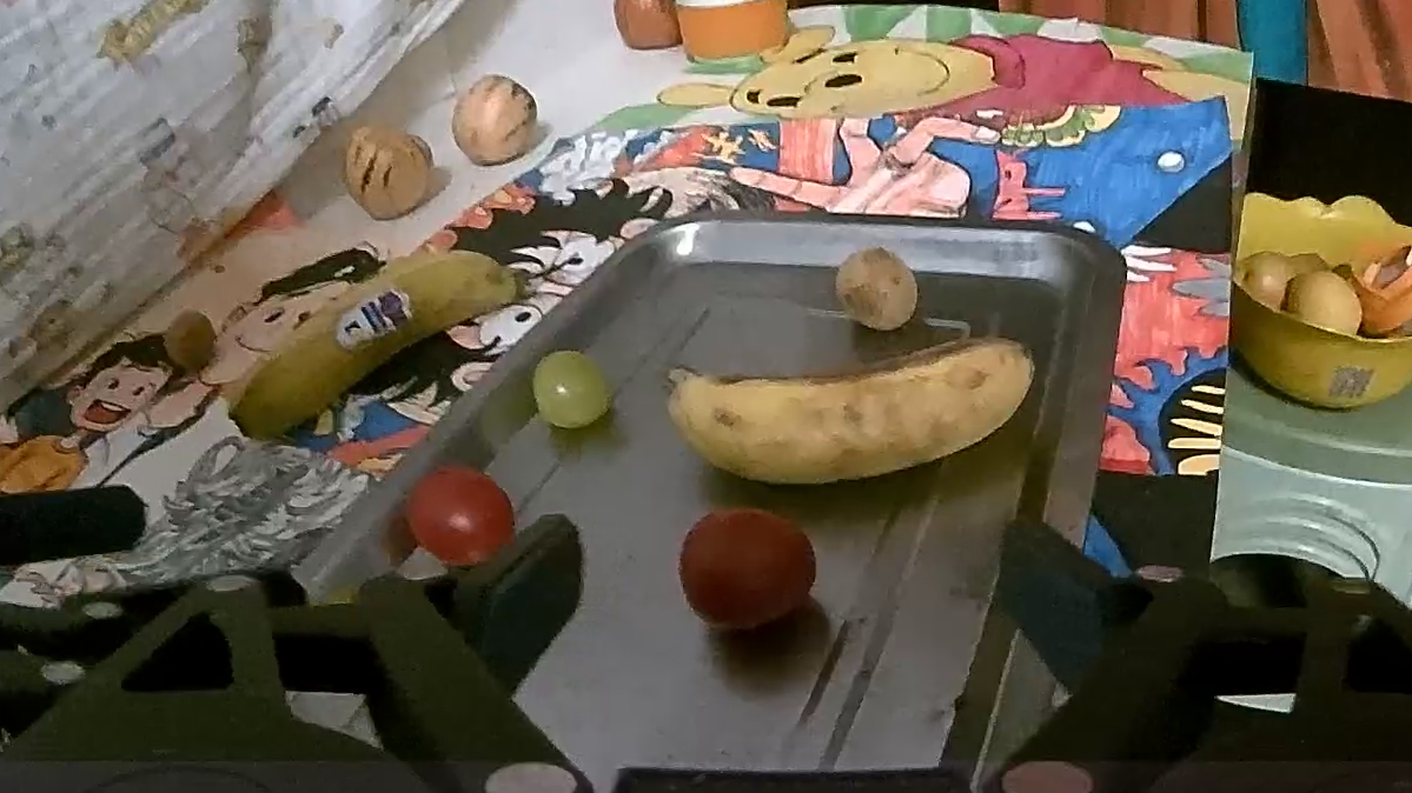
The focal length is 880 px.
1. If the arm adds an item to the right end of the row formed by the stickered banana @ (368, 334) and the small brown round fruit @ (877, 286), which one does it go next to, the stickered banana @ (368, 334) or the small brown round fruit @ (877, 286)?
The small brown round fruit.
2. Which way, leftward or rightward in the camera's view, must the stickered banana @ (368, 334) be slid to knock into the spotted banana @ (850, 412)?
Rightward.
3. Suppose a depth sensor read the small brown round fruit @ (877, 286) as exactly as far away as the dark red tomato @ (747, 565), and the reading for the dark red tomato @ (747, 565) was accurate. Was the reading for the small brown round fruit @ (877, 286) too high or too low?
Too low.
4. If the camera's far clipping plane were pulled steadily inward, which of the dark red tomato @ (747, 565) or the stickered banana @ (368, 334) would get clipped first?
The stickered banana.
